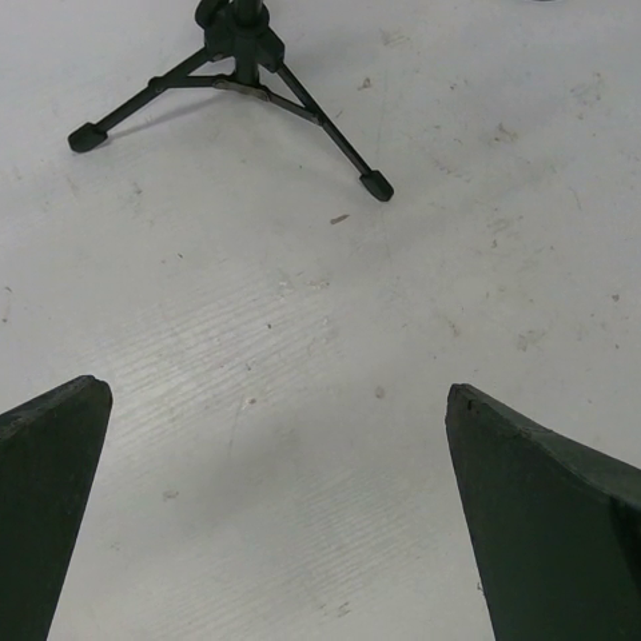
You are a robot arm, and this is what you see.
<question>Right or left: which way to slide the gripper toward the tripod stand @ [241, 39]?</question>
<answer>left</answer>
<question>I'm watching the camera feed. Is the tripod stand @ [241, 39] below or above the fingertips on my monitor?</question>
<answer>above</answer>
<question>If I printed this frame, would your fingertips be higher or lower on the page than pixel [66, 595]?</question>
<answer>higher</answer>
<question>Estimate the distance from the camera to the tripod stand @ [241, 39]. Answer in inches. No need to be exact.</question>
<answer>12 inches</answer>
